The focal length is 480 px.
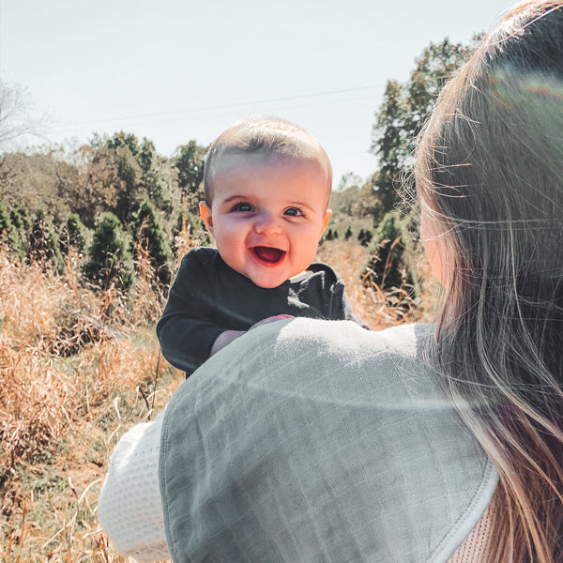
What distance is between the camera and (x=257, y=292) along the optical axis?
163 cm

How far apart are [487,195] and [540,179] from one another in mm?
70

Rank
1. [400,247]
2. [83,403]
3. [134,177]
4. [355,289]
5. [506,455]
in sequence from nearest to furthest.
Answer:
[506,455]
[83,403]
[355,289]
[400,247]
[134,177]

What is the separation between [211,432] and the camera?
77cm

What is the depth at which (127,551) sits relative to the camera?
88 cm

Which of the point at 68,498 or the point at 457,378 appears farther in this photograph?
the point at 68,498

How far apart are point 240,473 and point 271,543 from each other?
116 millimetres

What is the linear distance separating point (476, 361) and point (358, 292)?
10.6 feet

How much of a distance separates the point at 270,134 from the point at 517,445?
3.75ft

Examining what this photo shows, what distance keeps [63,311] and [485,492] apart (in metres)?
5.85

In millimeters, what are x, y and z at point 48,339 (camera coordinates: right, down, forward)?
(-2243, 555, 4652)

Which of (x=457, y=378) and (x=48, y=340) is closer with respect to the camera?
(x=457, y=378)

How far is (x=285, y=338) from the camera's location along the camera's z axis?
75 centimetres

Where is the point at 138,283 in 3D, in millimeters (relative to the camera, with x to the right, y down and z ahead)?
(-1411, 23, 4770)

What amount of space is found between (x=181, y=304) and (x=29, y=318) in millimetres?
3967

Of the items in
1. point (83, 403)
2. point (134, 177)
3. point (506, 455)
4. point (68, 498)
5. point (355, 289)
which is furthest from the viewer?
point (134, 177)

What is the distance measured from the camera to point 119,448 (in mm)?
911

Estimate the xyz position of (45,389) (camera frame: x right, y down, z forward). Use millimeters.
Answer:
(-1700, 781, 3484)

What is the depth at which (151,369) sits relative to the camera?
4.51 metres

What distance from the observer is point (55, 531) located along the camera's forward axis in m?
2.75

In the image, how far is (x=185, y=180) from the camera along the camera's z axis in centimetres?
4666

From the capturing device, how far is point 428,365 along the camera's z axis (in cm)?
70

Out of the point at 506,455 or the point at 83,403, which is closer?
the point at 506,455
